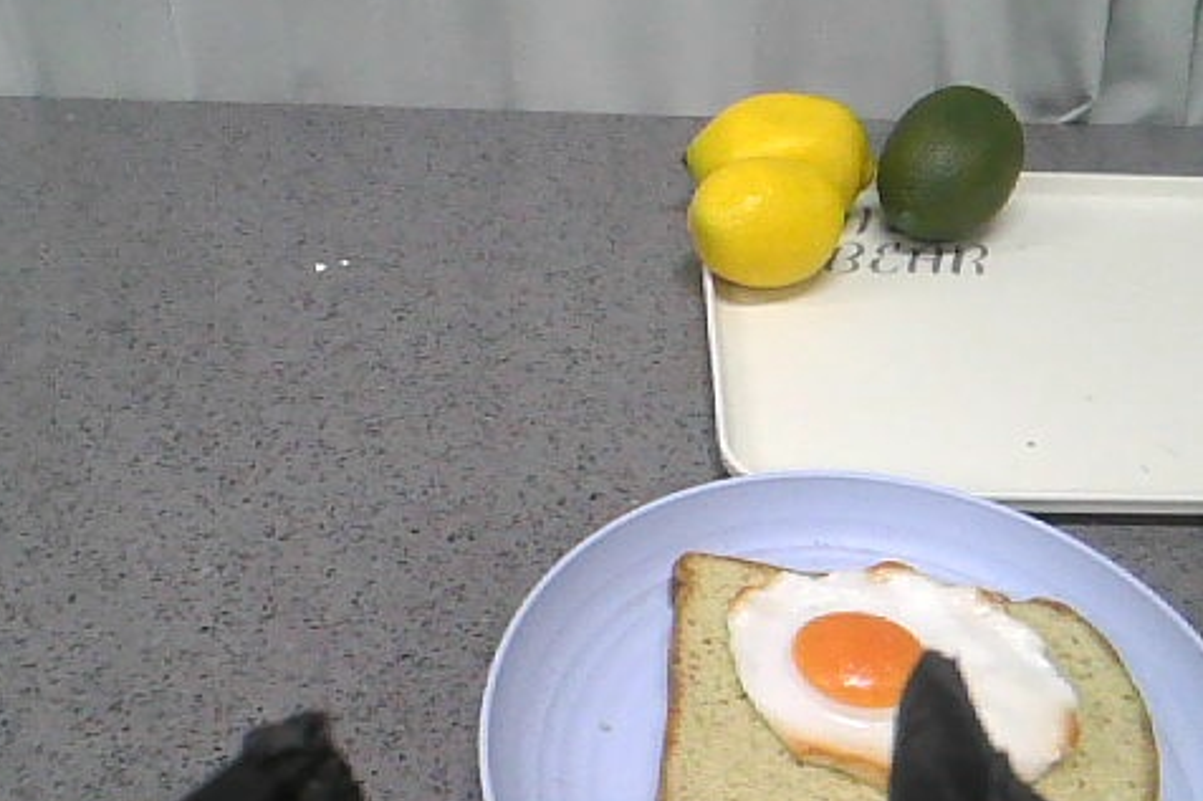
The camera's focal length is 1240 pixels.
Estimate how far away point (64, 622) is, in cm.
41.1
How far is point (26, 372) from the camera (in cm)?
51.5
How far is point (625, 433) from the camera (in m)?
0.500
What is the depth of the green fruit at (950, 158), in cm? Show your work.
Real size ≈ 7.2 cm
Endpoints: (950, 87), (950, 238)
Size in pixels = 238 − 87 = 151 px
Depth = focal length × real size ÷ size in pixels = 1240 × 7.2 ÷ 151 = 59.1 cm
